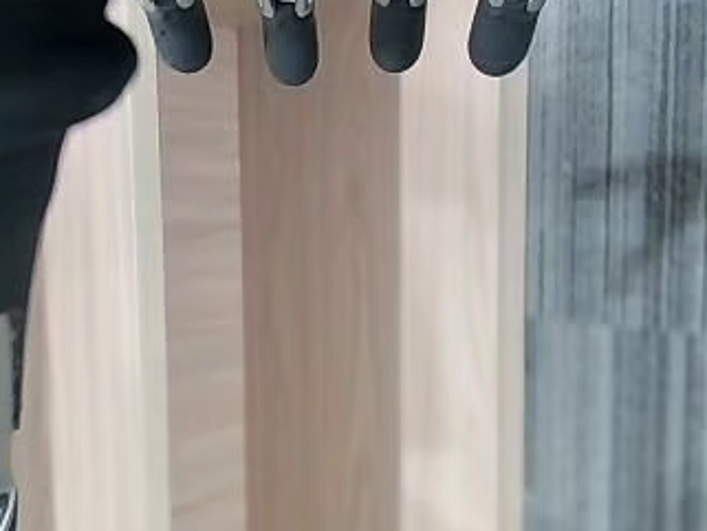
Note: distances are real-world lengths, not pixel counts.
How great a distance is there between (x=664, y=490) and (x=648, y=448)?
0.121ft

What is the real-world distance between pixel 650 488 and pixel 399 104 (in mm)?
423

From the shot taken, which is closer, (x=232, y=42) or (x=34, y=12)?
(x=34, y=12)

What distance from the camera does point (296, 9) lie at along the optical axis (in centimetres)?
15.2

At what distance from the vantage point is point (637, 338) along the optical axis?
0.679 meters

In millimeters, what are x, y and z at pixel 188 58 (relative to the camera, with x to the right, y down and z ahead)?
(-43, -54, 174)

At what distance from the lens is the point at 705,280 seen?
644mm

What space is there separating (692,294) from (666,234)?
0.055 meters

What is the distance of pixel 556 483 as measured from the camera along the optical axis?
0.732 meters

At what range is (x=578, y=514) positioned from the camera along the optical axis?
724 mm

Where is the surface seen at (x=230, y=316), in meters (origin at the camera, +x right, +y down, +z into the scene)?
(-0.145, 0.060, 0.805)

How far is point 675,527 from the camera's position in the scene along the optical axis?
67.7cm

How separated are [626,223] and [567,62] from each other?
0.163 meters

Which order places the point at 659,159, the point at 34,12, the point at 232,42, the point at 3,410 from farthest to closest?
1. the point at 232,42
2. the point at 659,159
3. the point at 3,410
4. the point at 34,12

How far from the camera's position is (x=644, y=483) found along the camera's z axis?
68.8 cm

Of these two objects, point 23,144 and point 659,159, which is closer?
point 23,144

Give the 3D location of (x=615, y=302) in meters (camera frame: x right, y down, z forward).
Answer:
(0.240, 0.033, 0.687)

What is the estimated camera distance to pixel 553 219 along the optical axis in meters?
0.711

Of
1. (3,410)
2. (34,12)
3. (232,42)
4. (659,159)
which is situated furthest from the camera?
(232,42)

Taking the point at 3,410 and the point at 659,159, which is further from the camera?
the point at 659,159

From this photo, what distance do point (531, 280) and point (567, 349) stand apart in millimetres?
72

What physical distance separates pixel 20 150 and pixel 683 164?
0.671m

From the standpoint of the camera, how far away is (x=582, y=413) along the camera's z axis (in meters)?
0.713
